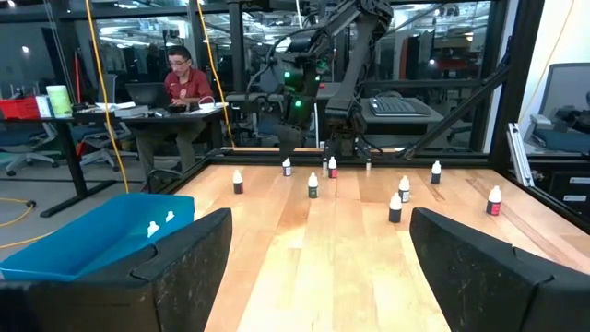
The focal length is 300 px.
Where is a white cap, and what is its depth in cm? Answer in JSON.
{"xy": [236, 171], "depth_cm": 62.7}
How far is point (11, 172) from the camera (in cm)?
290.0
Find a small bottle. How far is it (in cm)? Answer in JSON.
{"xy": [494, 199], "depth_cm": 49.7}
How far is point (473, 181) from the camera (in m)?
0.644
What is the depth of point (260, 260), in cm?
40.0
